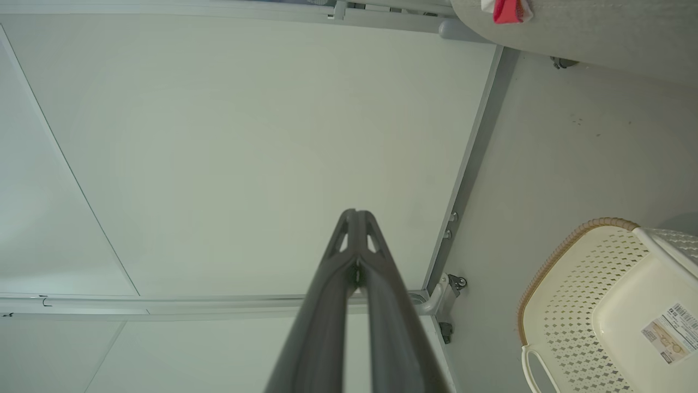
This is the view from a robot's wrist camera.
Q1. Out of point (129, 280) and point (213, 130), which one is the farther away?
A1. point (129, 280)

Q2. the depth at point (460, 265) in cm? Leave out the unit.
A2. 97.3

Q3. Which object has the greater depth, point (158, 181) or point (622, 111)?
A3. point (158, 181)

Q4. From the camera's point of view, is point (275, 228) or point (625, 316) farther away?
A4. point (275, 228)

